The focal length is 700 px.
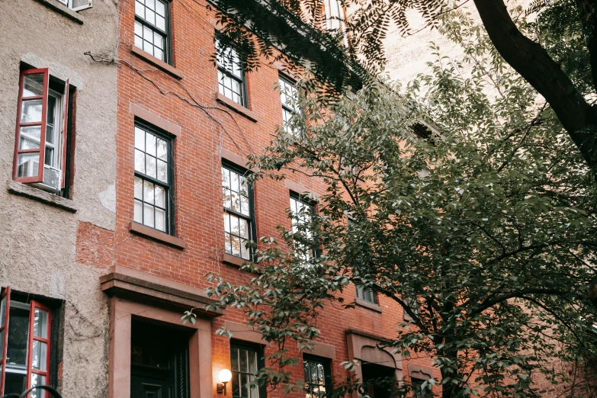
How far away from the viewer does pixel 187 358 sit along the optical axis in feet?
36.9

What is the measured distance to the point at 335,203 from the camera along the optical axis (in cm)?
1262

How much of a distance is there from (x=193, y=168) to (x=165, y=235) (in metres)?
1.75

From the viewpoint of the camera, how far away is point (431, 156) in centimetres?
1245

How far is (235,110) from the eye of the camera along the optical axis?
14.5 metres

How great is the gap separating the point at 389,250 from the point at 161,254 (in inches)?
145

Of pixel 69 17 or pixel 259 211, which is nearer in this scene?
pixel 69 17

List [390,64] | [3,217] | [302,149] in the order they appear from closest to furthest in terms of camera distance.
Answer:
[3,217], [302,149], [390,64]

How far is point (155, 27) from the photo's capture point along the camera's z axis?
535 inches

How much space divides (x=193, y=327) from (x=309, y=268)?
210cm

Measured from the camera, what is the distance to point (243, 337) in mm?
12195

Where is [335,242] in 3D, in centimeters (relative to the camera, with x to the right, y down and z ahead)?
(64, 75, 1215)

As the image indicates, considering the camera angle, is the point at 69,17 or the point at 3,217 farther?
the point at 69,17

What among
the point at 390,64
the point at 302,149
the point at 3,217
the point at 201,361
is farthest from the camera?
the point at 390,64

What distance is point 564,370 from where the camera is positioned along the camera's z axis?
65.7ft

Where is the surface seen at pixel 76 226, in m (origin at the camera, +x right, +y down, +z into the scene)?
(-3.21, 0.40, 10.11)

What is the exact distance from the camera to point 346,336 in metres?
14.9

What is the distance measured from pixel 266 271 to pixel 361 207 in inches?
85.8

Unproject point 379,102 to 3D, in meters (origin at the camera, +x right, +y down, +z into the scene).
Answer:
(1.53, -1.83, 13.23)

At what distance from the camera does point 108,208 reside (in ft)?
35.1

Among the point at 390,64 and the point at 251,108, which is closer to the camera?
the point at 251,108

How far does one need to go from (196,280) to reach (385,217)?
337cm

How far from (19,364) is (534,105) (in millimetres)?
17964
